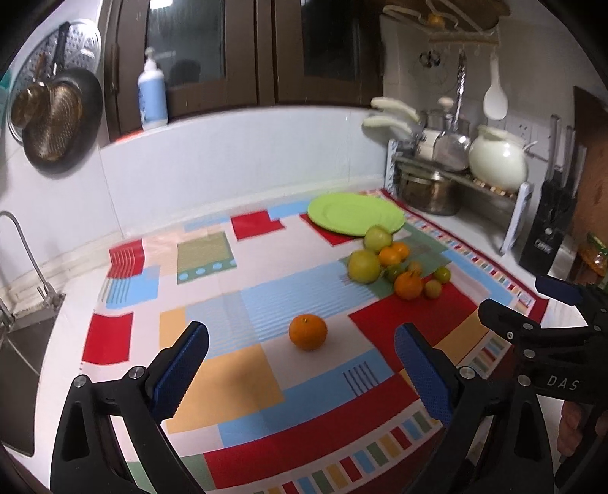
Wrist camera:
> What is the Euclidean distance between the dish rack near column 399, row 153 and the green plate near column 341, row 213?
Estimated: 10.9 inches.
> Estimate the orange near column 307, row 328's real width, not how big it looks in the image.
1.6 inches
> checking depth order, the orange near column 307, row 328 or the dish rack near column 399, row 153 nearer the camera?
The closer one is the orange.
